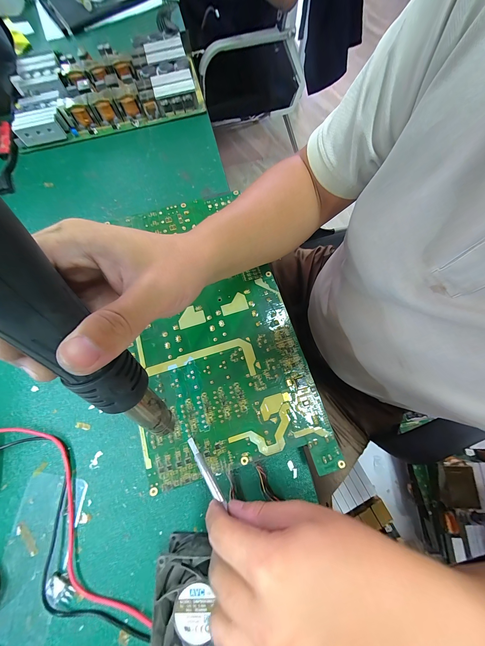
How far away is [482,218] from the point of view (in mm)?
170

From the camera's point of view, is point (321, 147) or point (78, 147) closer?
point (321, 147)

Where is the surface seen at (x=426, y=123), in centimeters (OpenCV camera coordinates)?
(14.0, -15.2, 17.4)

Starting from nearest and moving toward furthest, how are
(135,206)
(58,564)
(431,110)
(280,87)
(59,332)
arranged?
(59,332), (431,110), (58,564), (135,206), (280,87)

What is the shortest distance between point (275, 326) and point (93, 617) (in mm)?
353

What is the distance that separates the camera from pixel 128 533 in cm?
25.2

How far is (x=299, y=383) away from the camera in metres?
0.25

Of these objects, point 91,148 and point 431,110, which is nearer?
point 431,110

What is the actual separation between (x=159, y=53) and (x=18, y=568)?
0.78 metres

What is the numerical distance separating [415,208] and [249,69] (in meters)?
1.02

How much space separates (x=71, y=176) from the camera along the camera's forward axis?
39.4 cm

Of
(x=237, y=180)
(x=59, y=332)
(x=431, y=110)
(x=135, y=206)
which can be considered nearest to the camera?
(x=59, y=332)

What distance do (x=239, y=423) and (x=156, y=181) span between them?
15.68 inches

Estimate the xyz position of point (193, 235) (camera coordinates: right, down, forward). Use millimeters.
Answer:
(-38, -68, 179)

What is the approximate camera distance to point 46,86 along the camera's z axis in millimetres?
398

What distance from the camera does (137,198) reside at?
1.230ft

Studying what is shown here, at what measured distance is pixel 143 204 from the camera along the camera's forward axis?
37.2cm

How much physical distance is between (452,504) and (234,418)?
741mm

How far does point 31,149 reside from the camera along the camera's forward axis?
400 mm

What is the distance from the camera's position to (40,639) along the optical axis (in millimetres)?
228

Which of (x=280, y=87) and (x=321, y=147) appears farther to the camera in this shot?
(x=280, y=87)

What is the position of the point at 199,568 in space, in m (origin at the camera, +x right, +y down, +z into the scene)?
(-0.041, 0.236, 0.219)

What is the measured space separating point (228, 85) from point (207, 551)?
1263 mm
